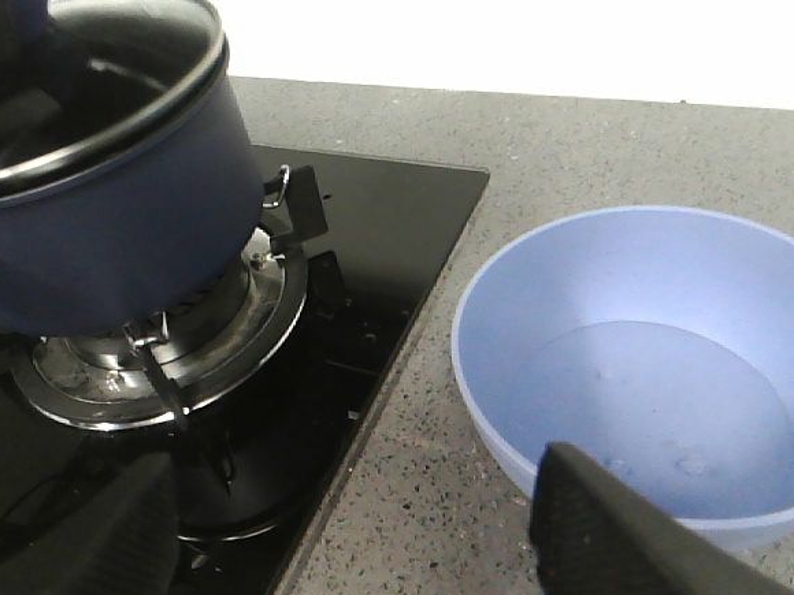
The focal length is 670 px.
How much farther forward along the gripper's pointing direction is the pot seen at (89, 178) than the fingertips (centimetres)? The pot seen at (89, 178): 15.2 centimetres.
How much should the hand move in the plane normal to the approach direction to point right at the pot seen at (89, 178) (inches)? It's 3.9 inches to the left and 1.2 inches up.
